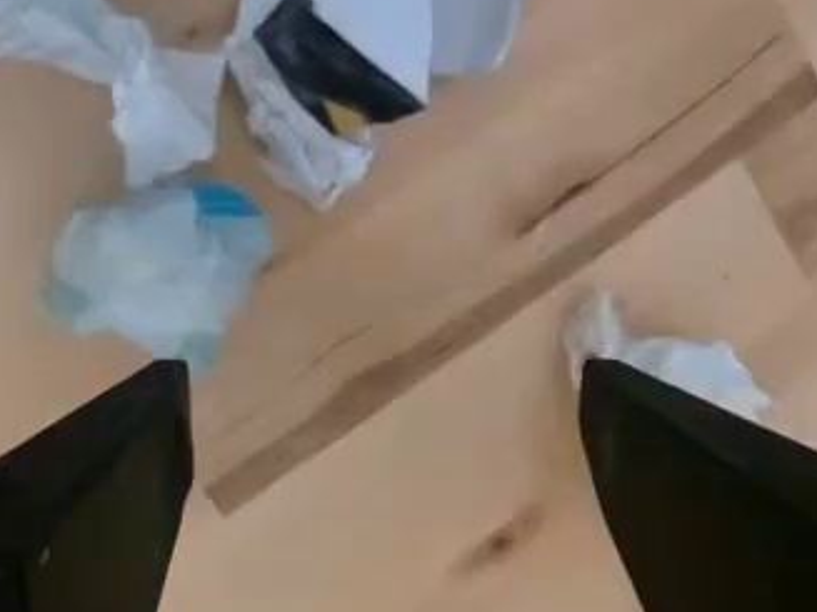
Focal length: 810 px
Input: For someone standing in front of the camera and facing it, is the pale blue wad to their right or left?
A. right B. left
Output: A
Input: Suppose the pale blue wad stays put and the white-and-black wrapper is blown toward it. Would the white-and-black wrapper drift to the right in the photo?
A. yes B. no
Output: B
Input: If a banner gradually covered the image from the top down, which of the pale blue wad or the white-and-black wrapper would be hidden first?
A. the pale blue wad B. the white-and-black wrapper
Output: B
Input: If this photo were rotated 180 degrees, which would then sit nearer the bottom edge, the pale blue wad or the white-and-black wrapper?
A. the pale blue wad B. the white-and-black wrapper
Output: B
